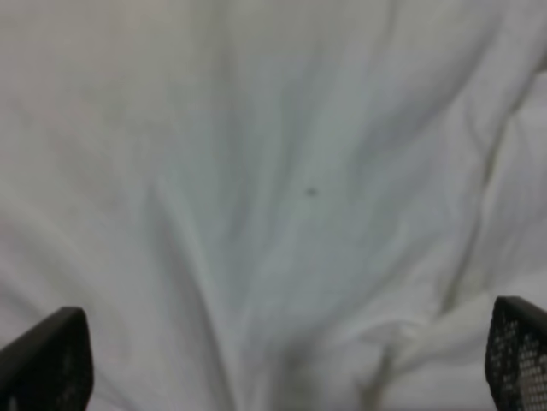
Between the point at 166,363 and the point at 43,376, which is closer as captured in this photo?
the point at 43,376

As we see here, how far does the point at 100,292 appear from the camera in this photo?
23.1 centimetres

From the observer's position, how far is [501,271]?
0.206 meters

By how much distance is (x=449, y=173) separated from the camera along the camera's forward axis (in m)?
0.205

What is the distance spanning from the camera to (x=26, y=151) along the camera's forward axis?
0.770 feet

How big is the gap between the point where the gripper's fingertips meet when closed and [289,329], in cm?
10.3

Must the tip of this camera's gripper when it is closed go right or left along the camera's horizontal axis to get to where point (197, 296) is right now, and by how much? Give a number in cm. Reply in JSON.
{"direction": "left", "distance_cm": 3.7}

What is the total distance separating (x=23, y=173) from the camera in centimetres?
23.5

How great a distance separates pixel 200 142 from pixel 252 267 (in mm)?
58

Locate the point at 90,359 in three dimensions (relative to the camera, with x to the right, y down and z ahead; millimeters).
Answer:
(-41, 34, 118)

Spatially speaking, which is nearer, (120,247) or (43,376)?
(43,376)

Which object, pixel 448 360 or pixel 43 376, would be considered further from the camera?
pixel 448 360

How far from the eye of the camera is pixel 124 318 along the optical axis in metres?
0.232

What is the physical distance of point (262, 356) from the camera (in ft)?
0.728

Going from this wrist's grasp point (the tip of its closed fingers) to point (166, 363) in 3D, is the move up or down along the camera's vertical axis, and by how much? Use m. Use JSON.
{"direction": "down", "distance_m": 0.038}

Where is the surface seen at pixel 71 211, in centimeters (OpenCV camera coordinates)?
(-8.9, 0.1, 23.1)

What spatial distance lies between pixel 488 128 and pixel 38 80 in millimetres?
192

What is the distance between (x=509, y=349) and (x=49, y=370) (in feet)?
0.306

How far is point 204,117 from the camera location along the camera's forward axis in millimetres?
219

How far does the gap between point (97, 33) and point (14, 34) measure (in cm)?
3.9

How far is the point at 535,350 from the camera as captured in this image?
10.1cm

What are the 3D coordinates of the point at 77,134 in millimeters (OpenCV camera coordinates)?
(-86, -33, 229)

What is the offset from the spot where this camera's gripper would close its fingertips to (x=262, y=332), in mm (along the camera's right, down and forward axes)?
(-8, 22, 101)

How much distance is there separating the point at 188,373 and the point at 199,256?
2.04 inches

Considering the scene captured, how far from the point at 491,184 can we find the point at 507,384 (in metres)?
0.108
